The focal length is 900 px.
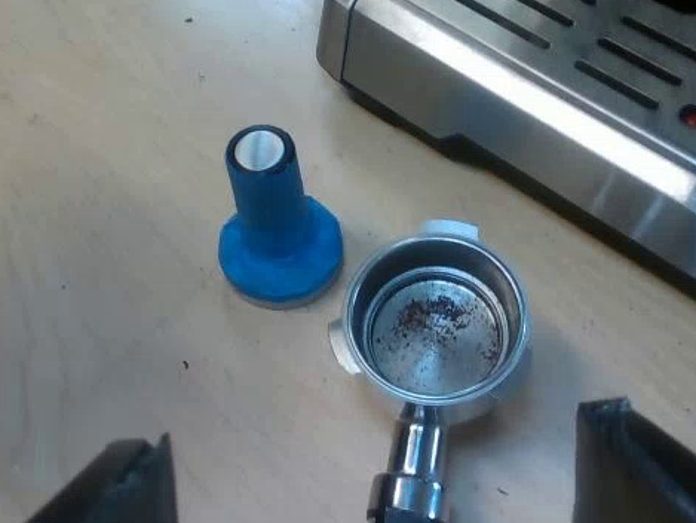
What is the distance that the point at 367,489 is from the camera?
1.063 ft

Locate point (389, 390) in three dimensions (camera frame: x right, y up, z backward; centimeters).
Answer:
(1.3, -3.9, -27.5)

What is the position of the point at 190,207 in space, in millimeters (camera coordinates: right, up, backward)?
(-69, 24, -398)

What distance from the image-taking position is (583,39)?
0.360 metres

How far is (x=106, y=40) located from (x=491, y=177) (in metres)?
0.207

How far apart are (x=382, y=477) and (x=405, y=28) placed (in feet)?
0.606

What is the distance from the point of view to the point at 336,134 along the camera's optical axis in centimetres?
41.6

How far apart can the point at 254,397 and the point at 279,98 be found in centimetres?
15.4

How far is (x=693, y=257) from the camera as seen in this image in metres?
0.329

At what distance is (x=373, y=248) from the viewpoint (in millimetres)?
380

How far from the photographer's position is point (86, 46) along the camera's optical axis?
17.97 inches

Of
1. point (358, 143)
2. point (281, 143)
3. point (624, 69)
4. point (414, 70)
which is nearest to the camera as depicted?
point (281, 143)

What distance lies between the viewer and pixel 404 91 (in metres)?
0.387

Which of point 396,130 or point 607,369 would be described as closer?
point 607,369

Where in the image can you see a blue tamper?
[275,225]

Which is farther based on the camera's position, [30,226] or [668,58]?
[30,226]

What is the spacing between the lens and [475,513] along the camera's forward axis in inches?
12.49

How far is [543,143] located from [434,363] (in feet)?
0.342
